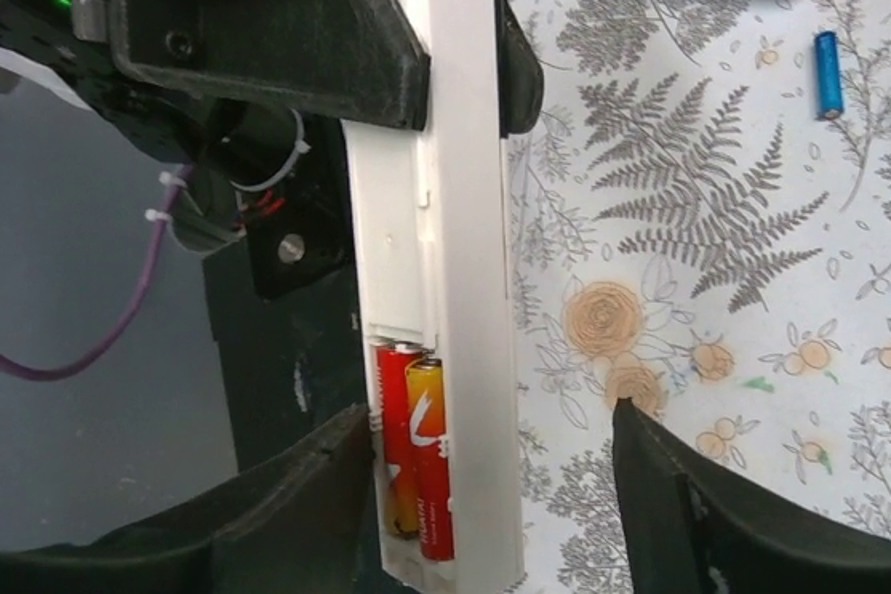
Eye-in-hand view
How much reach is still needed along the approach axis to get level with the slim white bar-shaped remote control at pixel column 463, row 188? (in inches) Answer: 0.7
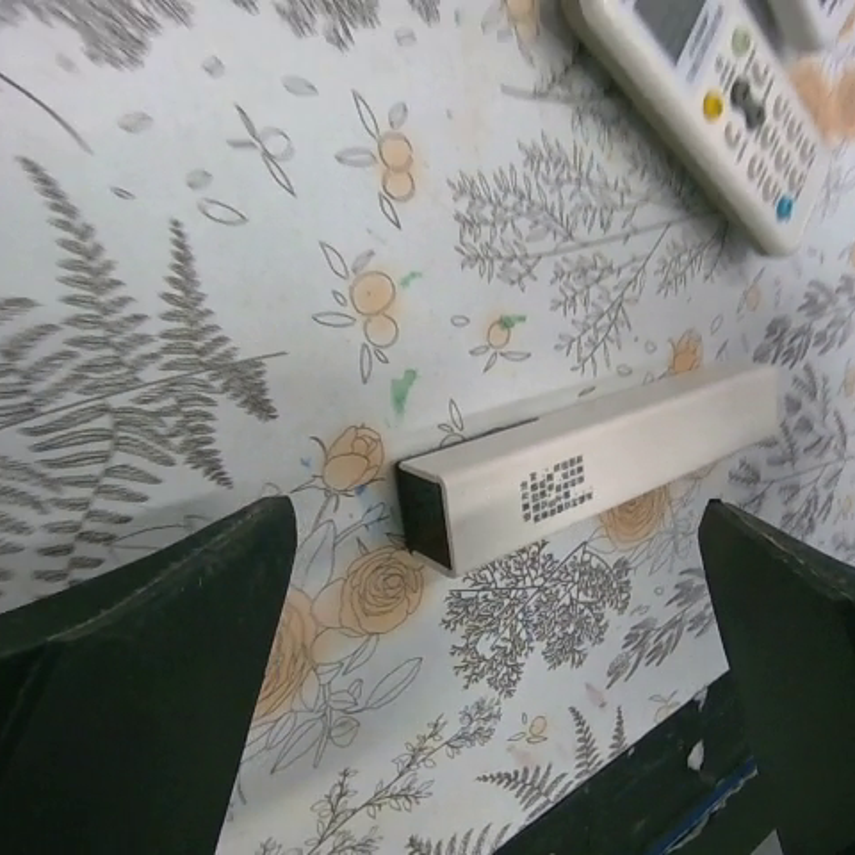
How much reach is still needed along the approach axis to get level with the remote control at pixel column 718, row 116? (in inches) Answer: 5.4
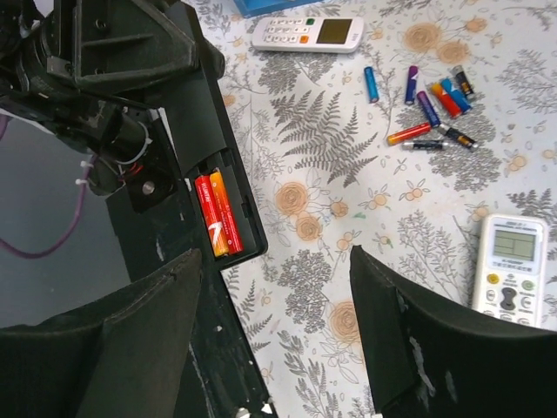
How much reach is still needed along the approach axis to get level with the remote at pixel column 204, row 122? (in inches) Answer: 2.7
